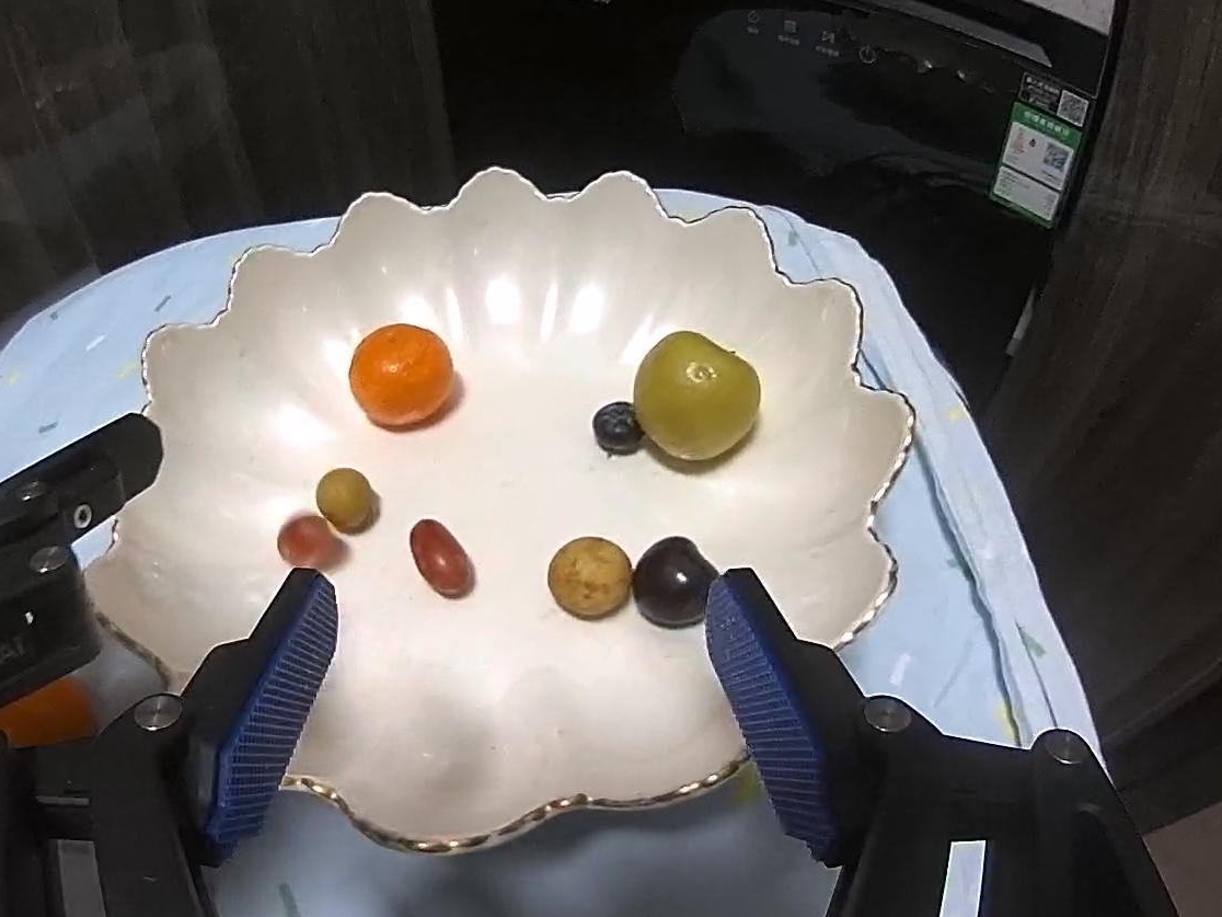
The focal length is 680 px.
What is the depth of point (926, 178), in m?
0.350
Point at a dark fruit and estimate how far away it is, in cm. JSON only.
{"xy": [672, 576], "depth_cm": 20.3}
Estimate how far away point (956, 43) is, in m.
0.283
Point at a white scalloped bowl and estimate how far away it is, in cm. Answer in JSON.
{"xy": [484, 714], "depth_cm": 19.7}
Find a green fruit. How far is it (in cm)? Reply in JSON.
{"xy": [696, 393], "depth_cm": 23.4}
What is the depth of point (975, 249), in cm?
34.7
